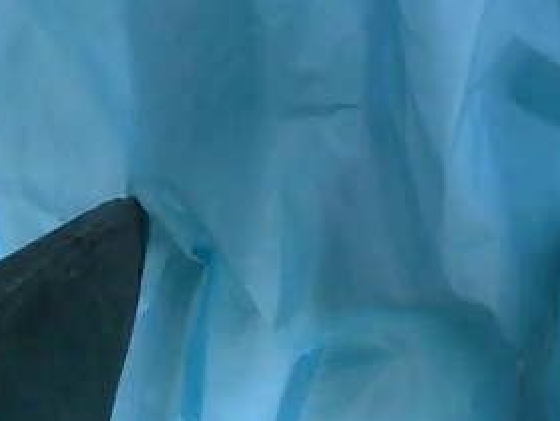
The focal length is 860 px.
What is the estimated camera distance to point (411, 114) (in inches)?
5.34

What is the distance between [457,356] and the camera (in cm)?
14.5

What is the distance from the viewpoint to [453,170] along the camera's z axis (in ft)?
0.443

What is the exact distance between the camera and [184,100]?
14.6cm

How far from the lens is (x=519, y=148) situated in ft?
0.442

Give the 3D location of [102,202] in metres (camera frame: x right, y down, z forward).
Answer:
(-0.030, -0.002, 0.151)

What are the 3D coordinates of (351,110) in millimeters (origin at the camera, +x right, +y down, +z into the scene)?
(12, -16, 139)

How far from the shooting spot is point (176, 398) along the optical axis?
0.154 metres

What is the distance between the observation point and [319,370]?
0.148 metres

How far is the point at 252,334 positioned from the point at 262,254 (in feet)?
0.045

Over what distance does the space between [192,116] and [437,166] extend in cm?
4.2

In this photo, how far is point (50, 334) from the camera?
4.58 inches

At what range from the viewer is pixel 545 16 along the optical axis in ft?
0.429

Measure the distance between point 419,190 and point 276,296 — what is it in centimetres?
3.0

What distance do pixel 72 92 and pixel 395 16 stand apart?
0.056 m

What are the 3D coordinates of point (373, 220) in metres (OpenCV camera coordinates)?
(0.016, 0.001, 0.142)

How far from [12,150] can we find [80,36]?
0.88 inches
